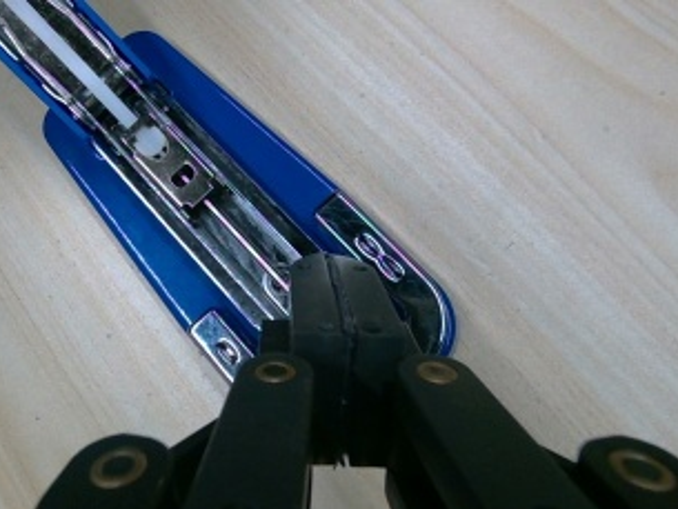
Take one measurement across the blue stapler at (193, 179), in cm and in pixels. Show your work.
Physical size: about 5.2 cm
Endpoints: (127, 248), (254, 118)
Size in the image = sqrt((254 - 127)^2 + (248 - 118)^2) = 182 px
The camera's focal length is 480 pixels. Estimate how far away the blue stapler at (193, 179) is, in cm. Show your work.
Depth = focal length * physical size / size in the image = 480 * 5.2 / 182 = 13.7 cm
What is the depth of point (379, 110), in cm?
14.2
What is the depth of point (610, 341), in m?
0.122
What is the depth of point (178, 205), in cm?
13.1
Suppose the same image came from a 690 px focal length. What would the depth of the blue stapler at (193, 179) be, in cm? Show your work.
Depth = focal length * physical size / size in the image = 690 * 5.2 / 182 = 19.7 cm
